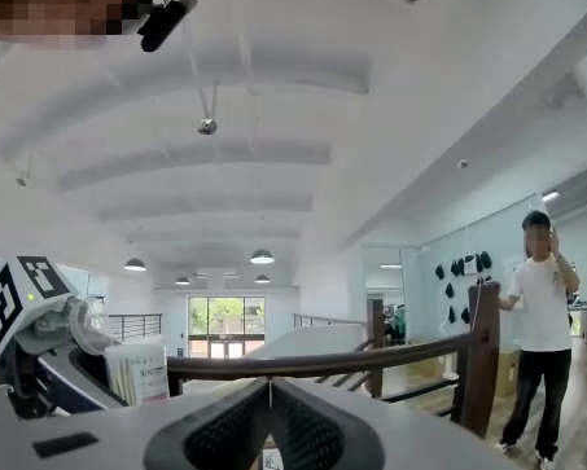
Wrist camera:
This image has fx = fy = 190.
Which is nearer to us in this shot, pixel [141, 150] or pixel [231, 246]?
Comparing pixel [141, 150] and pixel [231, 246], the smaller distance from the camera belongs to pixel [141, 150].
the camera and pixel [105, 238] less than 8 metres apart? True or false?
True
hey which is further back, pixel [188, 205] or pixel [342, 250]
Of pixel [188, 205] and pixel [342, 250], the one with the larger depth is pixel [188, 205].
